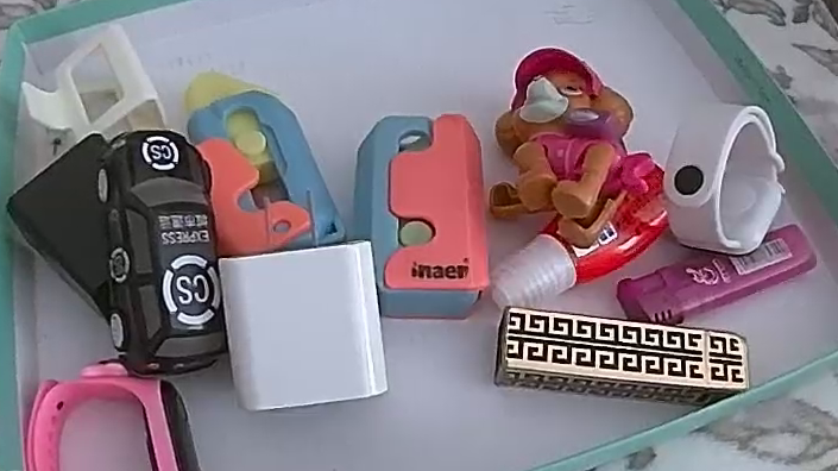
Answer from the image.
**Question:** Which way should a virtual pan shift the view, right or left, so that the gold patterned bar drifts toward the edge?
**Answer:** left

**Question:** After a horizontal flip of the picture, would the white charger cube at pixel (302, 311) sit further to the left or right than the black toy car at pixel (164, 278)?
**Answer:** left

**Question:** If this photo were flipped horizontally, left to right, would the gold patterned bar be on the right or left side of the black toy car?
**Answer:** left

